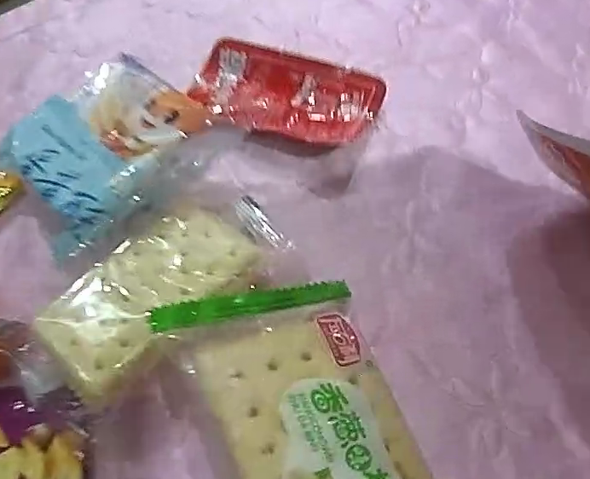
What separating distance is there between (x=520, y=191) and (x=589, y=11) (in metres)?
0.214

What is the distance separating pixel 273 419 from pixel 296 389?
1.2 cm

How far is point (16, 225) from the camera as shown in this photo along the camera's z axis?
0.213 metres

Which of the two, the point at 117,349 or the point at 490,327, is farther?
the point at 490,327

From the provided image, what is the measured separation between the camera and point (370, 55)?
0.268 meters

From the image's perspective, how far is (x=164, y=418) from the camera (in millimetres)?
162

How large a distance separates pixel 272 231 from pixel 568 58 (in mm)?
217

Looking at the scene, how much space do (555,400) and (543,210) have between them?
0.086 m

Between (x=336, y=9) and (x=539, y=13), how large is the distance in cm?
13.7

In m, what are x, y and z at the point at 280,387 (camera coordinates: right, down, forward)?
(-0.004, 0.042, 0.145)

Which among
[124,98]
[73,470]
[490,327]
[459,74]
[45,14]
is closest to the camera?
[73,470]

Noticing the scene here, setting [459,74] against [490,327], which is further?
[459,74]

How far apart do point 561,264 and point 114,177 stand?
174 mm

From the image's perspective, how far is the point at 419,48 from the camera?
27.3cm

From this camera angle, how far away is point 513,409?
6.27 inches

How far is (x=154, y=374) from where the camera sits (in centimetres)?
17.1

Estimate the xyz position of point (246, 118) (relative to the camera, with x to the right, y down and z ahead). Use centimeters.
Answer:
(-2.2, -5.5, 23.2)

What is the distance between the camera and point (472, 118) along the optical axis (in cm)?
24.0

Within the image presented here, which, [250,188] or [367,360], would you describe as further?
[250,188]

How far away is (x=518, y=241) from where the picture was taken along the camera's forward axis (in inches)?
7.81

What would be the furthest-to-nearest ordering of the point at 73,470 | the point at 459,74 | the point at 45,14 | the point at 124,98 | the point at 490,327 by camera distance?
the point at 45,14 > the point at 459,74 > the point at 124,98 > the point at 490,327 > the point at 73,470

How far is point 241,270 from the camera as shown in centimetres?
17.7

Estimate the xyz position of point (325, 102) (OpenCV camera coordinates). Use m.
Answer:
(0.013, -0.064, 0.239)
